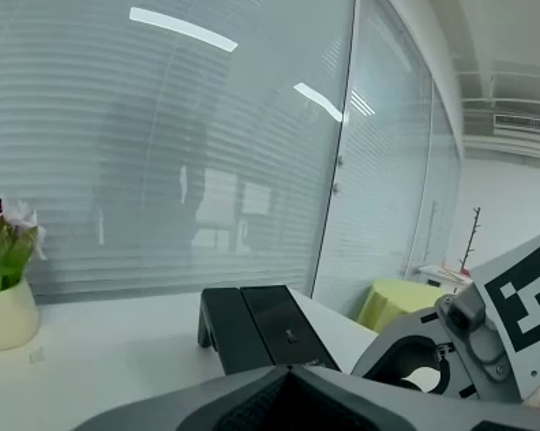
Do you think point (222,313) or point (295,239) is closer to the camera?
Point (222,313).
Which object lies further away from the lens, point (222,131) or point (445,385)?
Point (222,131).
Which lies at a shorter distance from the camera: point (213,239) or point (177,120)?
Point (177,120).
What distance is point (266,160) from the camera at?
About 537 mm.
